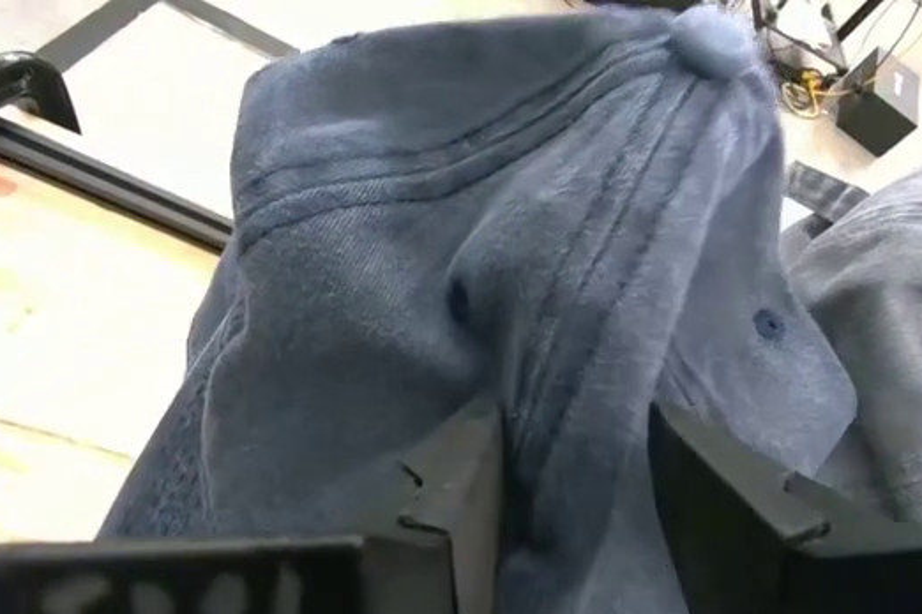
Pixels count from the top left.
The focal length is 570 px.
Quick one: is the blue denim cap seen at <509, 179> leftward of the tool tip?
yes

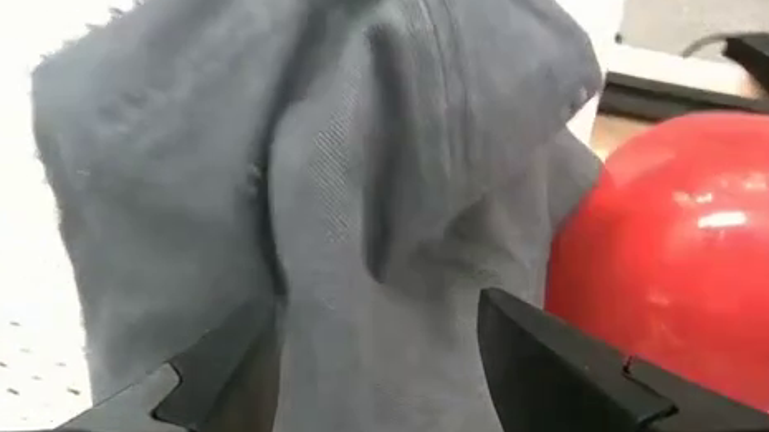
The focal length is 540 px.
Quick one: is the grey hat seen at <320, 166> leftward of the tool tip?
yes

